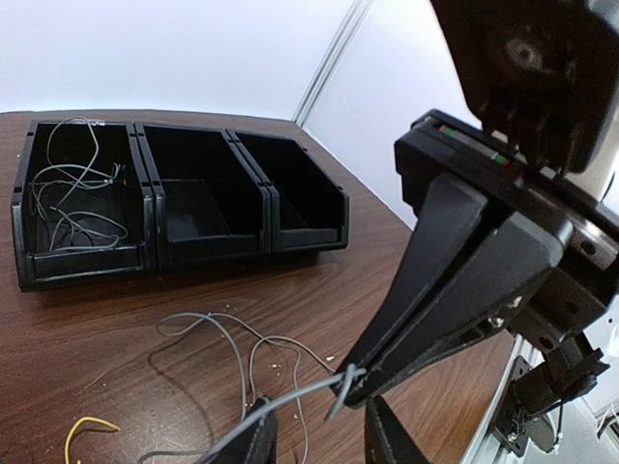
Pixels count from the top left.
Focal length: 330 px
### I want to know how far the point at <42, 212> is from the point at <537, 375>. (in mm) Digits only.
625

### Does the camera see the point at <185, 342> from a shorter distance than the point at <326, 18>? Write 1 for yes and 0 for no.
1

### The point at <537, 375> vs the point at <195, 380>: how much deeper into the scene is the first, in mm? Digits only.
115

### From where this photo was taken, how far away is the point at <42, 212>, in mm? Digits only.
251

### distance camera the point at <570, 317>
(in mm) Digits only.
95

